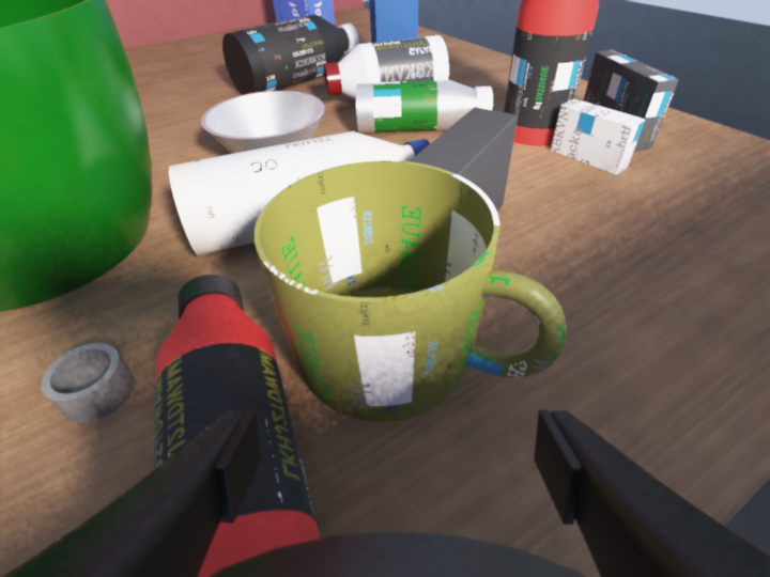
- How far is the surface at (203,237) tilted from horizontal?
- 82 degrees
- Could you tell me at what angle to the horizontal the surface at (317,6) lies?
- 90 degrees
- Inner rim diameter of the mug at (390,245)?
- 92 mm
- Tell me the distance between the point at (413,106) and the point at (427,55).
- 87 mm
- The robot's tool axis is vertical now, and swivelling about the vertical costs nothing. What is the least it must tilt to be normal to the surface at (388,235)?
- 87 degrees
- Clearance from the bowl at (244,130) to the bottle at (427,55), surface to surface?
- 49 mm
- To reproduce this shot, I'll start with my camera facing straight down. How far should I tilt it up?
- 47 degrees
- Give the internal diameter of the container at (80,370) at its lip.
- 25 mm
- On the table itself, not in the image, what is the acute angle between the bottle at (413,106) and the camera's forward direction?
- 88 degrees
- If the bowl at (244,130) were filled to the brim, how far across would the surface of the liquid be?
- 94 mm
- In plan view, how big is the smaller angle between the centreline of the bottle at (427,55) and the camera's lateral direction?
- 15 degrees
